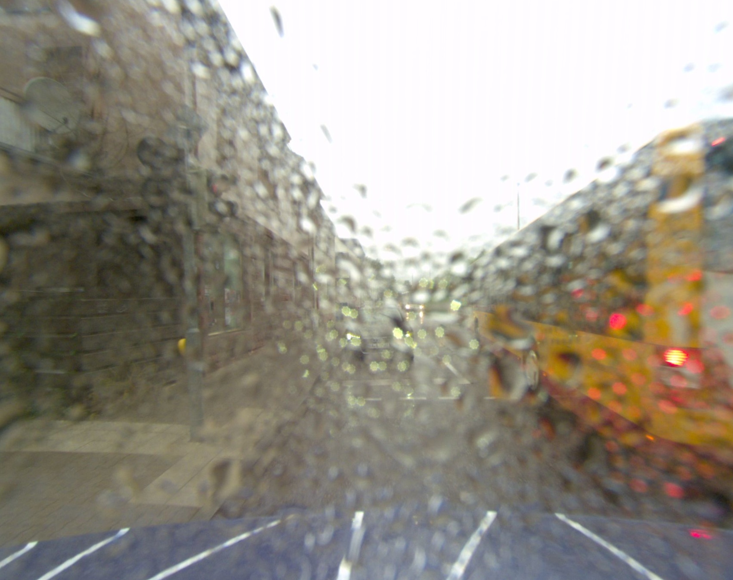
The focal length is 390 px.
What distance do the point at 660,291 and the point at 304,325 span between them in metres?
15.6

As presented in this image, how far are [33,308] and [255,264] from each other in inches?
217

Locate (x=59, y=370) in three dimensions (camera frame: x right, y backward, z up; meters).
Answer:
(-4.14, -5.13, -1.09)

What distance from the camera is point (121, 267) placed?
740cm

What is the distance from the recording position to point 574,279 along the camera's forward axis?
17.7 feet

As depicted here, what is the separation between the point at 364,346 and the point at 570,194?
22.8ft

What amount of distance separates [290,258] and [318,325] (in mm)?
4650

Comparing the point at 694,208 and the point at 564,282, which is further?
the point at 564,282

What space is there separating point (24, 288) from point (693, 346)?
324 inches

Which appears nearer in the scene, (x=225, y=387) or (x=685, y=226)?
(x=685, y=226)

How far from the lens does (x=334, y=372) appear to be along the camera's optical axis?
9.42 m

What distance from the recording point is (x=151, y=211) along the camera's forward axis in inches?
156

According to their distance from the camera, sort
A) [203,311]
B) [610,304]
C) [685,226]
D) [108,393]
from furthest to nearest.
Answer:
[203,311] → [108,393] → [610,304] → [685,226]

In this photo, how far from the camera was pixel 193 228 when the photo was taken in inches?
174

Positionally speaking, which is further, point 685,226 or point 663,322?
point 663,322

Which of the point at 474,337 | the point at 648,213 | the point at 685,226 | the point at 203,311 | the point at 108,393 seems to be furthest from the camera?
the point at 474,337

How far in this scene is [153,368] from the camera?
20.4 feet

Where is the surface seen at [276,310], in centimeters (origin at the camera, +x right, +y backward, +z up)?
(-300, -1288, -72)

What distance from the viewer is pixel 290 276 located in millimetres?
15051

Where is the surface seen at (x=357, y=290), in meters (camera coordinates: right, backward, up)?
(-1.11, -45.45, -0.14)

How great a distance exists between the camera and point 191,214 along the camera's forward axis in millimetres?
4251

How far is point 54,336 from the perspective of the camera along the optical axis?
5.12 meters

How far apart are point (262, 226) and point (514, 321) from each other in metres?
7.89
